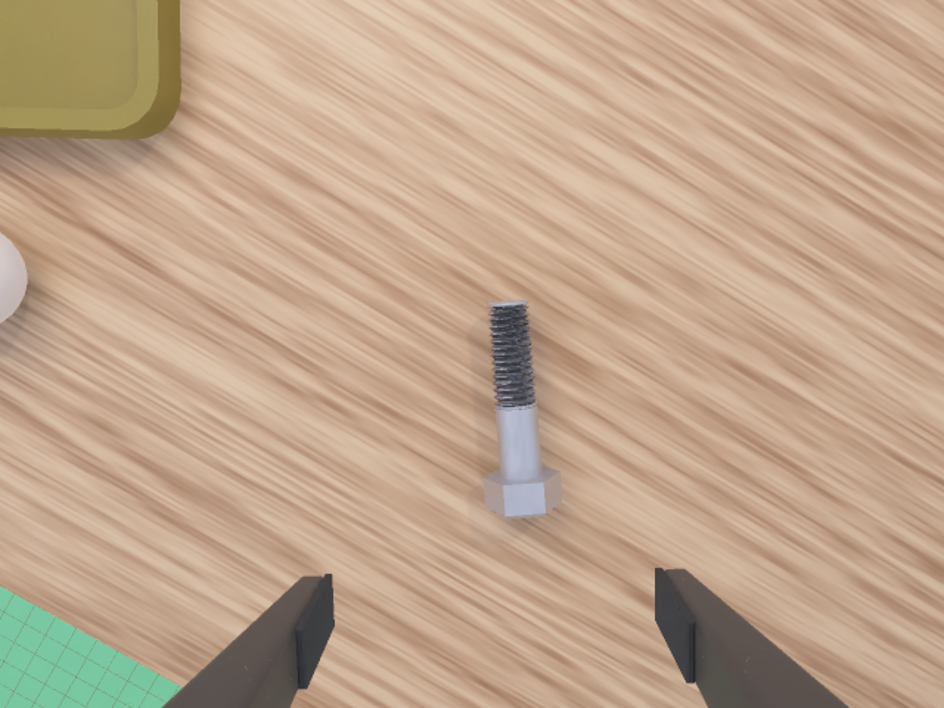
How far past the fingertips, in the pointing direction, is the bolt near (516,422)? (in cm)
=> 11.9cm
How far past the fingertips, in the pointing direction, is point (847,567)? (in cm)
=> 14.2cm
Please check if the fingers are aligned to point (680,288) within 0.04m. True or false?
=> false
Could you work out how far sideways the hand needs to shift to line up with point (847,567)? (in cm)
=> 14.0cm to the right
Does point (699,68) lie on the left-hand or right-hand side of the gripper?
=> right
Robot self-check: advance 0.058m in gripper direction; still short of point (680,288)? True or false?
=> true
